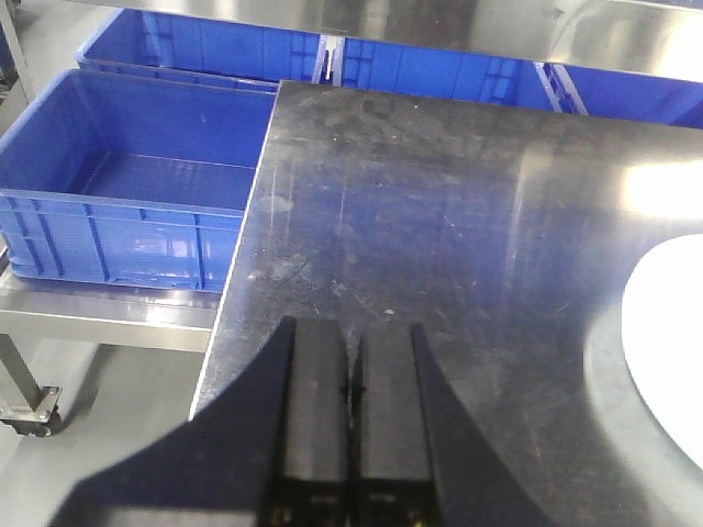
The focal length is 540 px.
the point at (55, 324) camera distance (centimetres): 77.4
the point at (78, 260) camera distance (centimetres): 78.6
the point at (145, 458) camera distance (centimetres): 7.1
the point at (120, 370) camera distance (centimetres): 118.6
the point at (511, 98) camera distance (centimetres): 118.2
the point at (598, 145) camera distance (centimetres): 46.8
